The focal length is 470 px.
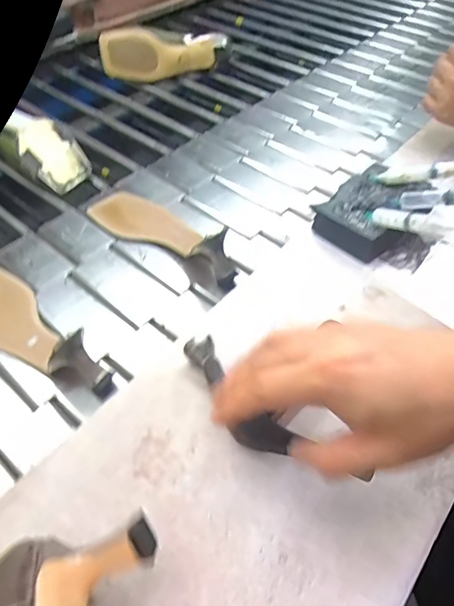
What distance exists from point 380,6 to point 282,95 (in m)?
0.580

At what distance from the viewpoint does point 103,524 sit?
324 mm

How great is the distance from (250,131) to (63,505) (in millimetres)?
634

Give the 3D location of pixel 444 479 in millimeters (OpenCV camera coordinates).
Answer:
(161, 131, 346)

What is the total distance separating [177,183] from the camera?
0.686 metres

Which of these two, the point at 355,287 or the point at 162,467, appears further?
the point at 355,287

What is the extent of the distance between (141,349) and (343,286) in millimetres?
217

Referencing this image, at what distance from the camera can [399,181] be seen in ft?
1.724

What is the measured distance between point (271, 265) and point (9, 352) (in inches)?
11.91

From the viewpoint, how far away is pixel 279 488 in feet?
1.125

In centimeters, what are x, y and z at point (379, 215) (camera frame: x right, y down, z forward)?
(15.5, -8.9, 47.3)

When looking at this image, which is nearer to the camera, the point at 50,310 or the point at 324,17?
the point at 50,310

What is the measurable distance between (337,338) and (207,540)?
170 millimetres

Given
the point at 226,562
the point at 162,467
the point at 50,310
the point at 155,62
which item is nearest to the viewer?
the point at 226,562

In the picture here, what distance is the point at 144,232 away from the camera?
0.597 m

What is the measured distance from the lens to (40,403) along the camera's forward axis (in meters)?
0.444

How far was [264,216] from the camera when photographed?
0.629 metres

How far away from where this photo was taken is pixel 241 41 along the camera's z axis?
1025mm

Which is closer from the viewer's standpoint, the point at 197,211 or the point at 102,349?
the point at 102,349

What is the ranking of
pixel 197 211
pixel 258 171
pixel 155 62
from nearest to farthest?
pixel 197 211 < pixel 258 171 < pixel 155 62

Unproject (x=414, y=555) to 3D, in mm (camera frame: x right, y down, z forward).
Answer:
(128, 172, 317)

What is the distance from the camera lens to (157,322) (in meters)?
0.512

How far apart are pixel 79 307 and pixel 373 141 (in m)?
0.550
